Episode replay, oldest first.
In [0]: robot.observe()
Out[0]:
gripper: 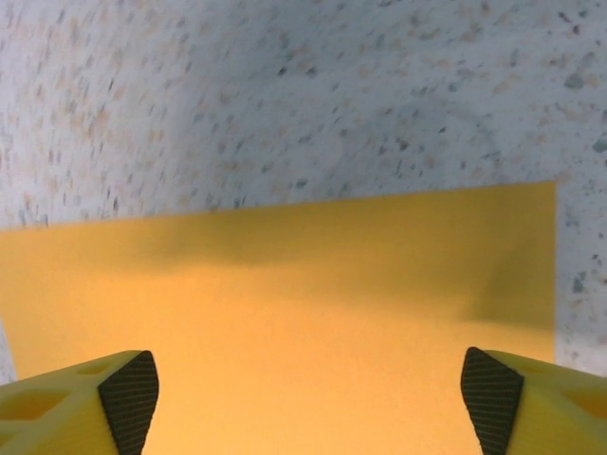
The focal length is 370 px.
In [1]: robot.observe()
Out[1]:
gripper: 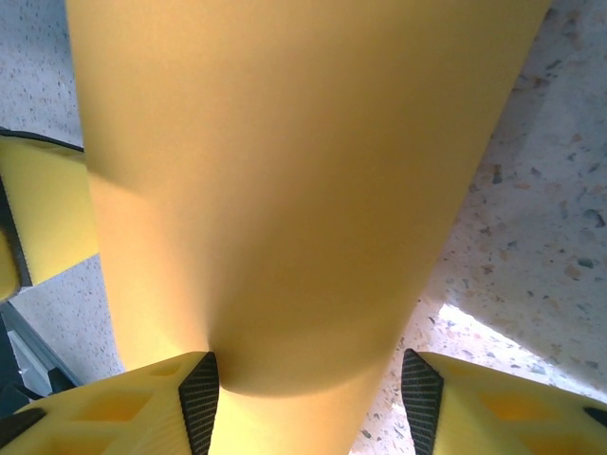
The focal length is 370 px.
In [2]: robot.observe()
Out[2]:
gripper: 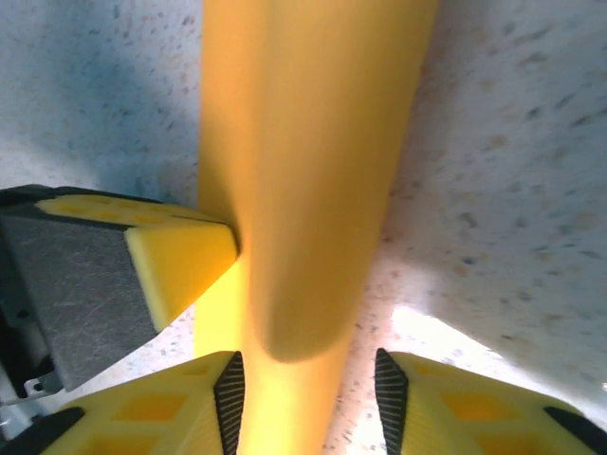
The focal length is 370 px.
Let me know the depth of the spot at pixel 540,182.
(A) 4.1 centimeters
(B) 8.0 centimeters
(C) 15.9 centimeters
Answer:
B
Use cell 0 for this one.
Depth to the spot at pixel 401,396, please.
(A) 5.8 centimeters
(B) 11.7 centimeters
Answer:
B
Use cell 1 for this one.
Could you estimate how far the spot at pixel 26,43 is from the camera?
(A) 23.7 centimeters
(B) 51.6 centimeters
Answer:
A
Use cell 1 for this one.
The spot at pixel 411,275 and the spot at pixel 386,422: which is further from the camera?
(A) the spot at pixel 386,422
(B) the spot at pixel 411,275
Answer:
A
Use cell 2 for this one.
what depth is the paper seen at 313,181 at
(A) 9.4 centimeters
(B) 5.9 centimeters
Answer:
A
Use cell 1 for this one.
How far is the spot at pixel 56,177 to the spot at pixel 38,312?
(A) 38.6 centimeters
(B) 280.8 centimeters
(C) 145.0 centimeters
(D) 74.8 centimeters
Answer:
A
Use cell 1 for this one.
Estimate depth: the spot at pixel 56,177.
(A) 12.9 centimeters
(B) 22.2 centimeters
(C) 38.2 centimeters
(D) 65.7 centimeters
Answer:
A
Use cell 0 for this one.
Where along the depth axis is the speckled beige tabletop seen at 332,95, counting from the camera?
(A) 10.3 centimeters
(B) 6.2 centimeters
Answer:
A
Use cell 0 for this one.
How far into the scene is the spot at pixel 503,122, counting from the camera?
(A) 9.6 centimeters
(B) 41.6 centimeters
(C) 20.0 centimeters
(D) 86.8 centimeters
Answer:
A
